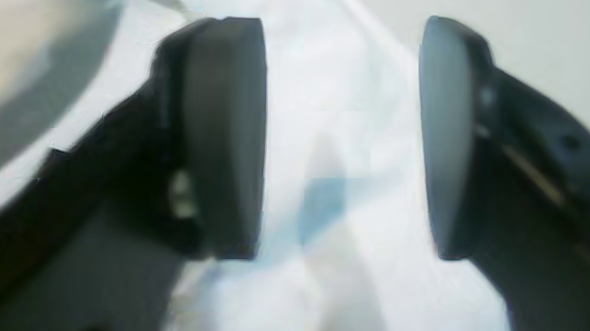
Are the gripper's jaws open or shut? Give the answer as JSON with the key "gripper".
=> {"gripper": "open"}
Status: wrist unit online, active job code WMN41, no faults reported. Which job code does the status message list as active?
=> The active job code is WMN41.
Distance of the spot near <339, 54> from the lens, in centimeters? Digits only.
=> 27.2
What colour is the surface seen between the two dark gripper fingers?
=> Mostly white, with bluish patches
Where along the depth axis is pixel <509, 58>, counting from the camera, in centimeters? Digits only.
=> 26.3
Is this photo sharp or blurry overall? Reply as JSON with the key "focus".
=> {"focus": "blurry"}
